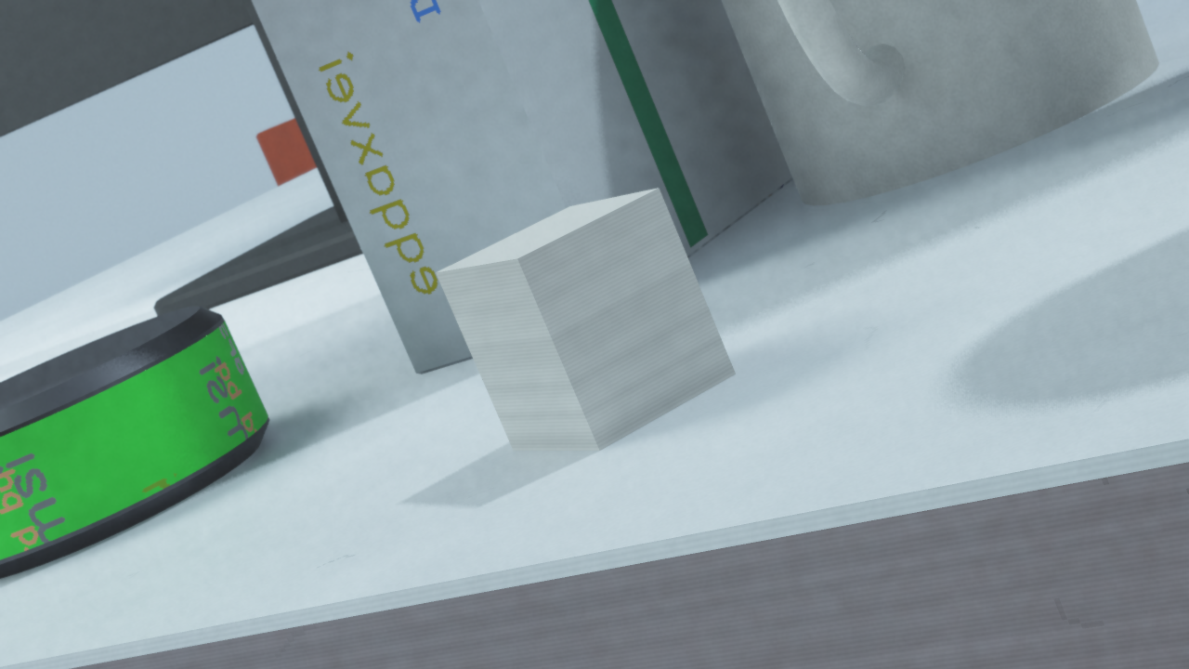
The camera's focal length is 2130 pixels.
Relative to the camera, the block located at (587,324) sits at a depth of 355 millimeters.
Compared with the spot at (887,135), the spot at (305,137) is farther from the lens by 432 millimeters.
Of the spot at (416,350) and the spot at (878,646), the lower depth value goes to the spot at (878,646).
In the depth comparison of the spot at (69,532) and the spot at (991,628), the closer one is the spot at (991,628).
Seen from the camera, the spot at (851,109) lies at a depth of 483 millimeters.
